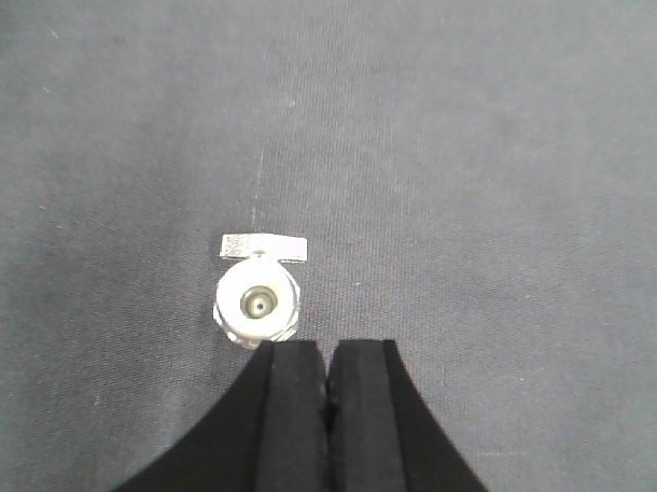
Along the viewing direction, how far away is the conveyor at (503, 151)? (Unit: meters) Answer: That's 0.372 meters.
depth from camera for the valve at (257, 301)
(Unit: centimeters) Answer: It's about 27.6 centimeters away.
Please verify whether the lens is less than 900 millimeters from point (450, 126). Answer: yes
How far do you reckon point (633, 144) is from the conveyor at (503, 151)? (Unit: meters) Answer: About 0.093 meters, straight-line.
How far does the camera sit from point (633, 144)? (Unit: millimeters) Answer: Estimated at 379 millimeters.
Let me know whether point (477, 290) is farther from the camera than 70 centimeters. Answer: no
